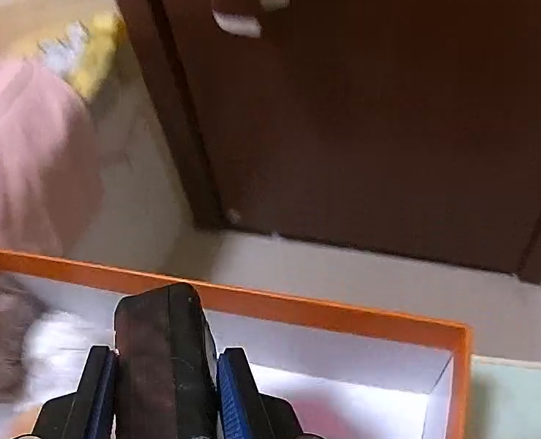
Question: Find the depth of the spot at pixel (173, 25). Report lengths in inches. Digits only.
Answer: 26.4

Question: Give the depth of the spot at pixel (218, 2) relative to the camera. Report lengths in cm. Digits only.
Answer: 52.0

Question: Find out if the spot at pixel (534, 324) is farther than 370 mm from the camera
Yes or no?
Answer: Yes.

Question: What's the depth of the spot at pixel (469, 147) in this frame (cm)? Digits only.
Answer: 69.2

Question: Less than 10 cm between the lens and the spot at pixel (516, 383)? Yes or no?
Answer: No.

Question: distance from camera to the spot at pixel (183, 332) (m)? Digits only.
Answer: 0.114

